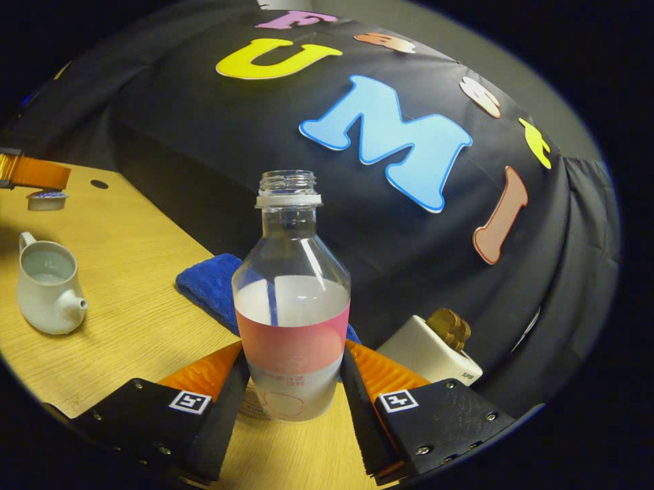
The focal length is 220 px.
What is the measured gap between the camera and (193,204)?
416 mm

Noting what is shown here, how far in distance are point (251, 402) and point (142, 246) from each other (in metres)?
0.35

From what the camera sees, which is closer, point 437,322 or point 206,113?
point 437,322

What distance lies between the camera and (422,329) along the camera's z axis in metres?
0.33

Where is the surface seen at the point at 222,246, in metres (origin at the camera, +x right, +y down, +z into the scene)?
(-0.223, 0.002, 0.427)

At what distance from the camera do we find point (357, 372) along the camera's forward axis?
93 mm

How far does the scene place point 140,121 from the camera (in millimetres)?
340

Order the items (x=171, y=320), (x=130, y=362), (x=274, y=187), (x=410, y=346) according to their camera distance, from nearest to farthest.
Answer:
(x=274, y=187), (x=130, y=362), (x=171, y=320), (x=410, y=346)

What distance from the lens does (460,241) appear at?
17.35 inches

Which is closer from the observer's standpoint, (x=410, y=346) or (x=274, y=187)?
(x=274, y=187)

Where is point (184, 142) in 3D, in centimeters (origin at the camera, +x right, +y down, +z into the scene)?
(-33.8, -29.8, 39.6)

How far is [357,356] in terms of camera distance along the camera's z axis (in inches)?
4.36

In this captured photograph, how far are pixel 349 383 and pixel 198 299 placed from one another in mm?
261

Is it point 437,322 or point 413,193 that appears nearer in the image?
point 437,322

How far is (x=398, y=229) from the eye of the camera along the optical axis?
0.43 metres

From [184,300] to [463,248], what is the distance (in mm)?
571

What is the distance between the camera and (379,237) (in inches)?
16.77

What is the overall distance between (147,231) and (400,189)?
1.795ft

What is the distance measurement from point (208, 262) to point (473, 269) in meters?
0.59

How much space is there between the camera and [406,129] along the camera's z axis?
0.41 metres

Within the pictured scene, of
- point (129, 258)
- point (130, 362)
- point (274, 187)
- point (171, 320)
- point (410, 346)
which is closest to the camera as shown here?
point (274, 187)

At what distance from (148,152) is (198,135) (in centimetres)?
18.0

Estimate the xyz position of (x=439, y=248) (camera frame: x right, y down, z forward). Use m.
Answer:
(0.250, 0.006, 0.436)
